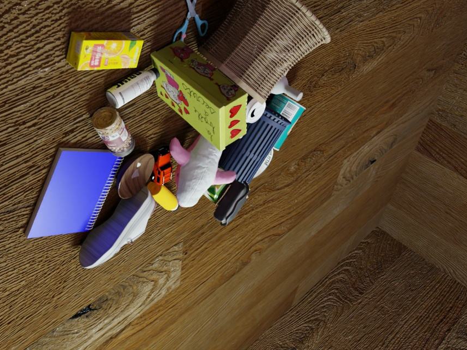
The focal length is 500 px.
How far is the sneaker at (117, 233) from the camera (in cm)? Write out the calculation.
Edges: (151, 196), (82, 267)
True size parallel to the image plane: about 23.7 cm
Apparent size = sqrt((151 - 82)^2 + (267 - 196)^2) = 99 px
Depth = focal length * true size / apparent size = 500 * 23.7 / 99 = 119.7 cm
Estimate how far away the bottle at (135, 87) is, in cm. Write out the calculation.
Edges: (108, 101), (157, 71)
True size parallel to the image plane: about 11.5 cm
Apparent size = sqrt((157 - 108)^2 + (101 - 71)^2) = 57 px
Depth = focal length * true size / apparent size = 500 * 11.5 / 57 = 100.9 cm
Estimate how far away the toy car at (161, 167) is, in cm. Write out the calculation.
Edges: (163, 146), (162, 185)
True size parallel to the image plane: about 9.4 cm
Apparent size = sqrt((163 - 162)^2 + (185 - 146)^2) = 39 px
Depth = focal length * true size / apparent size = 500 * 9.4 / 39 = 120.5 cm
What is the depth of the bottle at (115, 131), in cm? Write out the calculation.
Edges: (100, 108), (126, 155)
True size parallel to the image plane: about 11.0 cm
Apparent size = sqrt((126 - 100)^2 + (155 - 108)^2) = 54 px
Depth = focal length * true size / apparent size = 500 * 11.0 / 54 = 101.9 cm
